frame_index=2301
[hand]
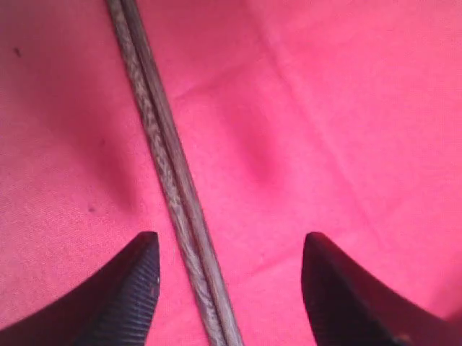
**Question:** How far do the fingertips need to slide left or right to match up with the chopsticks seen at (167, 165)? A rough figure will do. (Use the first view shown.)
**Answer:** Left: 24 mm.

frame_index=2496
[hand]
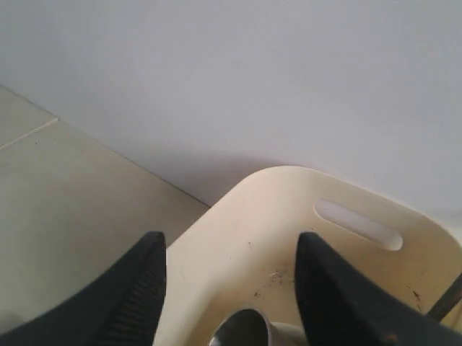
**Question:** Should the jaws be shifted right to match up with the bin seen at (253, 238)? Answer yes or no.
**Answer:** Yes.

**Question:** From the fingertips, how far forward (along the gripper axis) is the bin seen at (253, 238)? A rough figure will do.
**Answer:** 193 mm.

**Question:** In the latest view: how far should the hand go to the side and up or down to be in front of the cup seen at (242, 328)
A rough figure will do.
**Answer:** Right: 9 mm and down: 142 mm.

